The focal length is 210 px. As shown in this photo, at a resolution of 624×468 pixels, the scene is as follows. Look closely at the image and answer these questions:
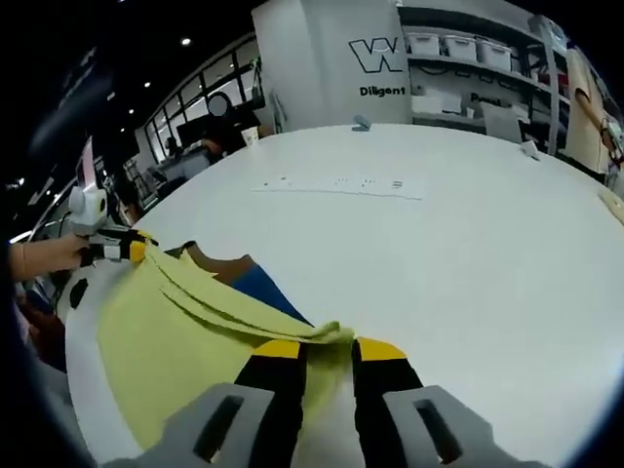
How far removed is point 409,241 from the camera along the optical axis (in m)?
0.19

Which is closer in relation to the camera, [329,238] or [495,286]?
[495,286]

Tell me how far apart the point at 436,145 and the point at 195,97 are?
4910 mm

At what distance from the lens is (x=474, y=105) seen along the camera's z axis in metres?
1.40

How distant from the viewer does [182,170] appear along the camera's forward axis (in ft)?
6.29

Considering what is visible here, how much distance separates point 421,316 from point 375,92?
2531 mm

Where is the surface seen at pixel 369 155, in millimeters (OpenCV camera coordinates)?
(96, -187, 398)

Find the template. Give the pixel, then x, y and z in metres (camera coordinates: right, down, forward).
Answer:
(258, 283), at (-0.056, 0.033, 0.170)

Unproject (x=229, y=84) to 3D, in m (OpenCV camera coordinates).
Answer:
(-1.714, -2.937, 2.631)

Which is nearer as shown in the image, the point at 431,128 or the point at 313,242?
the point at 313,242

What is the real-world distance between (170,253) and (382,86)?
251.9 centimetres

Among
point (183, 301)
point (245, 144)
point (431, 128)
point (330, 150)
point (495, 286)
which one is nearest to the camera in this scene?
point (495, 286)

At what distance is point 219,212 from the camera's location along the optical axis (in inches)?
12.79

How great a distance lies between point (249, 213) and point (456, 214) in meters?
0.28

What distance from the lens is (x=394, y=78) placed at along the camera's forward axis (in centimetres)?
163.4

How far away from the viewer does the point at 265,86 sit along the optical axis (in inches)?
72.18

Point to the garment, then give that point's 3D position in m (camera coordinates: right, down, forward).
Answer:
[175, 341], at (-0.130, 0.086, 0.133)

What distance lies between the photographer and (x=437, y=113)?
51.16 inches

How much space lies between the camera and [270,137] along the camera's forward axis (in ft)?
2.83
